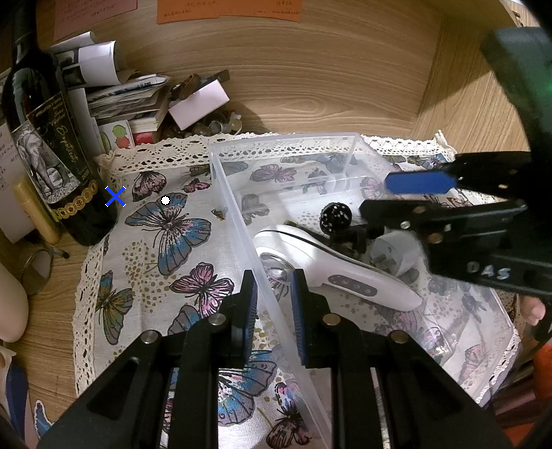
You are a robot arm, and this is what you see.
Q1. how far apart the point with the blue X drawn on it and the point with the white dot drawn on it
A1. 7.6 cm or so.

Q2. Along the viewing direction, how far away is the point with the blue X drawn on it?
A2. Close to 22.3 cm.

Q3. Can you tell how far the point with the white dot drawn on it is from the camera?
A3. I'd say 22.2 cm.

